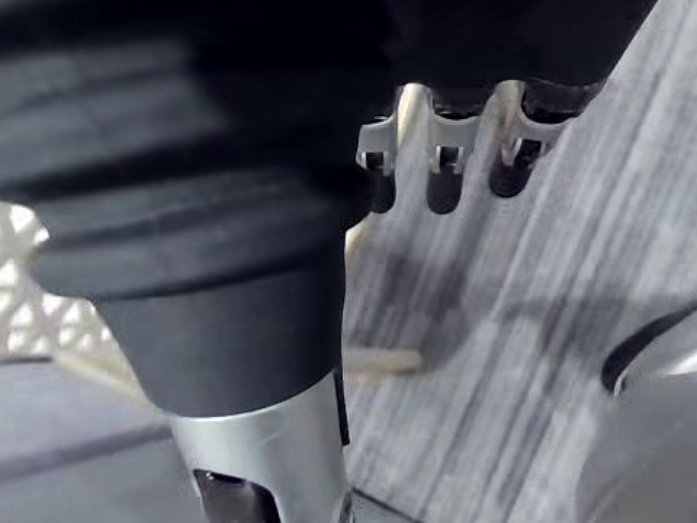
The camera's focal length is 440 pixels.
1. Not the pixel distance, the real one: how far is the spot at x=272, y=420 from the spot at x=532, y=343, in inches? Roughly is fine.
22
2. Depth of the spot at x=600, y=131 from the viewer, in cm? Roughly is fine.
55
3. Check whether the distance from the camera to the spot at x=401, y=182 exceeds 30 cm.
Yes
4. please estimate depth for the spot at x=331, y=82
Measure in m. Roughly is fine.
0.05
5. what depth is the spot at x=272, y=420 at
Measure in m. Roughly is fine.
0.06
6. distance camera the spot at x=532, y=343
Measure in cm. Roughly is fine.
55
